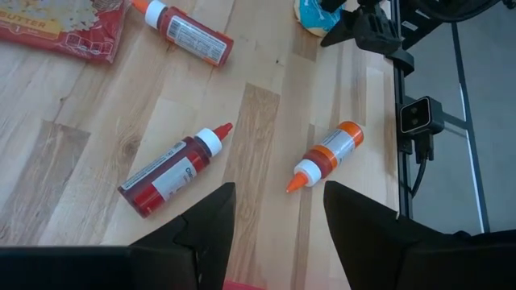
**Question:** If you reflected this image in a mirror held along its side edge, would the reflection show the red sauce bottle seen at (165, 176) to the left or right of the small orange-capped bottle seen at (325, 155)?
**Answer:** right

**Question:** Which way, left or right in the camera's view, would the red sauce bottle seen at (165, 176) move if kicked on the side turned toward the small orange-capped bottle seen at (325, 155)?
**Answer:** left

